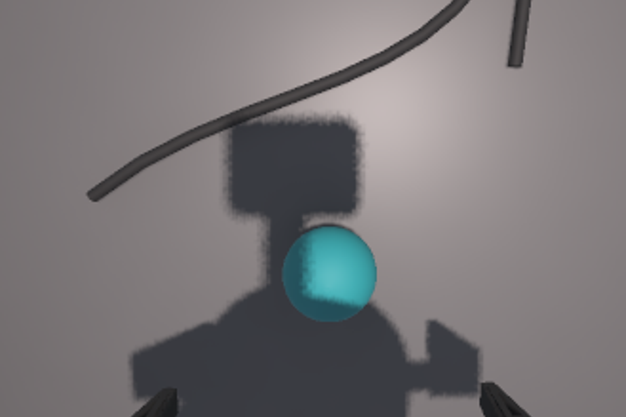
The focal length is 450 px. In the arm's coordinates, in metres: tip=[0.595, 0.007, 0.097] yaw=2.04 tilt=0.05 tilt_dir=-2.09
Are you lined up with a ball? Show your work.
Ball: pixel (330, 275)
Going straight down, the gripper lands at: (335, 321)
Error right in the image ≈ -0.002 m
Error up in the image ≈ 0.026 m
Image right, in the arm's axes = (cos(yaw), sin(yaw)) = (cos(2.04), sin(2.04)) = (-0.452, 0.892)
Image up, in the arm's axes = (-sin(yaw), cos(yaw)) = (-0.892, -0.452)
Move = error right × image right + error up × image up = -0.002 × (-0.452, 0.892) + 0.026 × (-0.892, -0.452) = (-0.022, -0.014) m
Target = tip + move = (0.595, 0.007) + (-0.022, -0.014) = (0.573, -0.007) m
Length of the move = √((-0.022)² + (-0.014)²) = 0.026 m
Lined up (within 0.02 m)? 0.026 ≥ 0.02, so no
